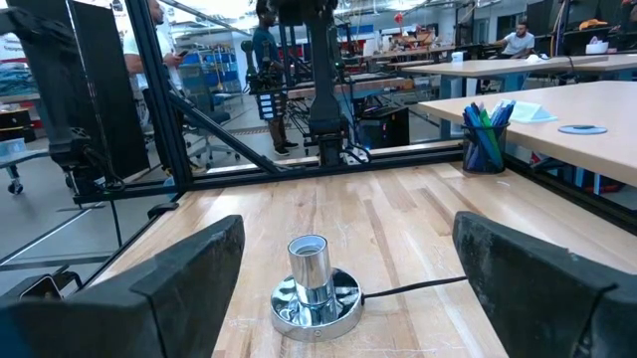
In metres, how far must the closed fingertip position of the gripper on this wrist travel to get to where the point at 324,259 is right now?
0.21

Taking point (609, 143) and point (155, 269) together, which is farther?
point (609, 143)

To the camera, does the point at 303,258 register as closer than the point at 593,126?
Yes

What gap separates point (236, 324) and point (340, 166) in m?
0.47

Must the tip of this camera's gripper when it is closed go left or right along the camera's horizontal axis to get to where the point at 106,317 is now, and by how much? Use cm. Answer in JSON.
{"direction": "left", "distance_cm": 4.4}

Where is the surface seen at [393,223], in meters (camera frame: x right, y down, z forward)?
(0.115, 0.067, 0.505)

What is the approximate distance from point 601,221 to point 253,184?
63.4 centimetres

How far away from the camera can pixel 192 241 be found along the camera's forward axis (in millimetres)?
85

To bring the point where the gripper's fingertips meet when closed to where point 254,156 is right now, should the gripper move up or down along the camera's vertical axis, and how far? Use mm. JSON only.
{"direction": "up", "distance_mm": 75}

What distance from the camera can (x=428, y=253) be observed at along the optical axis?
1.373 ft

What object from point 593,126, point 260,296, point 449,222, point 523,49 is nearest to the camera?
point 260,296

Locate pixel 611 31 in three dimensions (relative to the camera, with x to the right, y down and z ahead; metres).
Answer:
(2.904, -1.484, 3.193)

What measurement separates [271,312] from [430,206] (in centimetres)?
32.4

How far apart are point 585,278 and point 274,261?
41.2cm

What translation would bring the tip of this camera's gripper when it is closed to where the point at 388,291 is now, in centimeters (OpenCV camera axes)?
(6.4, 10.2, 24.1)

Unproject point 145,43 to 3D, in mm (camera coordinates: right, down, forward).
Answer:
(-351, -278, 649)

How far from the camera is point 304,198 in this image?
0.65m

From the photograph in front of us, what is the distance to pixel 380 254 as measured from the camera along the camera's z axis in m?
0.43

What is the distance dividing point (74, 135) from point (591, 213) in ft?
3.29

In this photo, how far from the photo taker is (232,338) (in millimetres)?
322

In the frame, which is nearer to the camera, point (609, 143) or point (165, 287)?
point (165, 287)

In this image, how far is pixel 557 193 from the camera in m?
0.53

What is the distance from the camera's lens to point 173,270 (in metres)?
0.07

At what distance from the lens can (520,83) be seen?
2.07 m

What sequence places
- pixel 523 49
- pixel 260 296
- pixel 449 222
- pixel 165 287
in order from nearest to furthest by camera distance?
pixel 165 287
pixel 260 296
pixel 449 222
pixel 523 49

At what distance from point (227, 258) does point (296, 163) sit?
28.43 inches

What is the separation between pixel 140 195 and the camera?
77.3 centimetres
